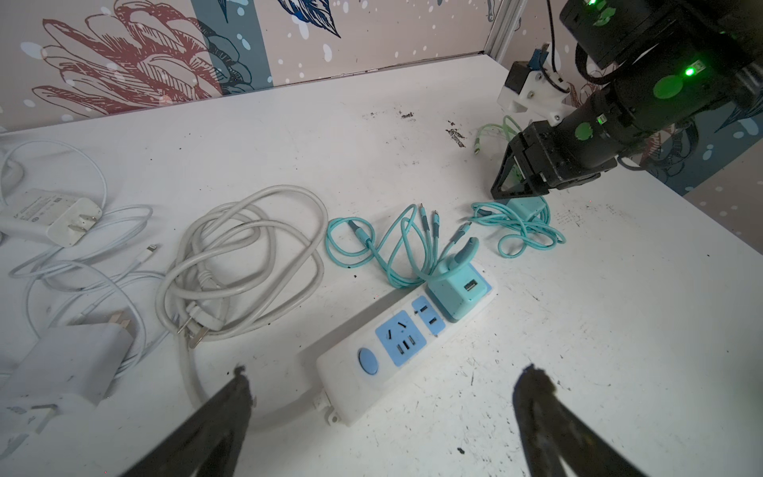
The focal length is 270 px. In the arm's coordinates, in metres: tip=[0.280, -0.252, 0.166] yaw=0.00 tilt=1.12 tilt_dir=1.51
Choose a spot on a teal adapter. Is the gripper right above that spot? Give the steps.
Teal adapter: pixel (456, 295)
Spot straight below the gripper: (354, 420)
Gap right in the image ≈ 0.075 m
Gap up in the image ≈ 0.077 m
Image right, in the arm's axes = (cos(yaw), sin(yaw)) = (cos(0.00), sin(0.00)) = (1.000, 0.000)
Image up, in the arm's axes = (-sin(yaw), cos(yaw)) = (0.000, 1.000)
Move = gap right * image right + gap up * image up = 0.075 * (1.000, 0.000) + 0.077 * (0.000, 1.000) = (0.075, 0.077) m
Target = tip + move = (0.280, -0.252) + (0.075, 0.077) = (0.355, -0.175) m
Length of the move = sqrt(0.075^2 + 0.077^2) = 0.107 m
Lined up (within 0.02 m)? 0.107 >= 0.02, so no
